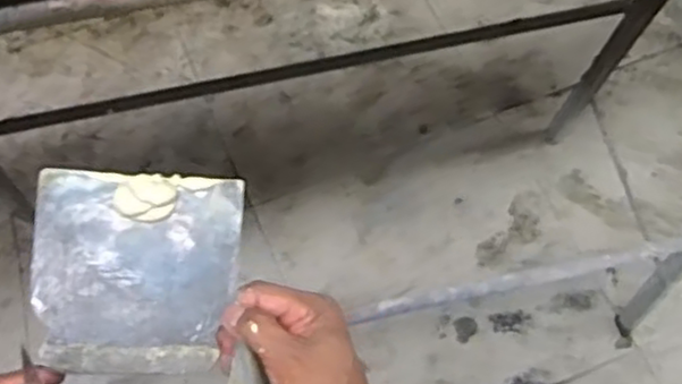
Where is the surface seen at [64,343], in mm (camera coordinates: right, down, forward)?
(-158, 87, 444)

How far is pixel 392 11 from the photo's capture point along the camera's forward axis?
6.248 ft

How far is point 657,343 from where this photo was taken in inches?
59.58

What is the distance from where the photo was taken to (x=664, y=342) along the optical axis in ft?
4.963

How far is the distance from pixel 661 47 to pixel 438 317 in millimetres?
862

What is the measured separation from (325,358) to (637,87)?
160.3cm

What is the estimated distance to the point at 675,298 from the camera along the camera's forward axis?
1.528m

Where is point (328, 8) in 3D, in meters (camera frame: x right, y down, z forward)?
(-0.030, -0.443, 1.879)

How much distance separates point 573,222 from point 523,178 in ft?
0.469

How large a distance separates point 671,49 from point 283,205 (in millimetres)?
1017

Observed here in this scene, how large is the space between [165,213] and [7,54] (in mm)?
1560

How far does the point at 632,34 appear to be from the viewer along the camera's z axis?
1336mm

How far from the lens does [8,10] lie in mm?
511

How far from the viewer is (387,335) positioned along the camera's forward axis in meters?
1.578

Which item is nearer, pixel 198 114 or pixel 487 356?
pixel 487 356

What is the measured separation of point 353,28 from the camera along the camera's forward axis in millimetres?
1865

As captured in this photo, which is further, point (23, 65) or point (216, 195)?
point (23, 65)

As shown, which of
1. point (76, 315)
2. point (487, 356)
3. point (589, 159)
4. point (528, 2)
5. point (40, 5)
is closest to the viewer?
point (76, 315)

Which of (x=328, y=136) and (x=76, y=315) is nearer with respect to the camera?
(x=76, y=315)

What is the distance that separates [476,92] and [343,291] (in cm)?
58.0

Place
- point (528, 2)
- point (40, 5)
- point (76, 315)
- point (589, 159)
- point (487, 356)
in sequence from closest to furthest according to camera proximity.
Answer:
1. point (76, 315)
2. point (40, 5)
3. point (487, 356)
4. point (589, 159)
5. point (528, 2)

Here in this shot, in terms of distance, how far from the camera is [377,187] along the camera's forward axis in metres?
1.748

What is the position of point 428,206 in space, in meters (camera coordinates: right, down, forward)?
(0.190, 0.032, 1.691)
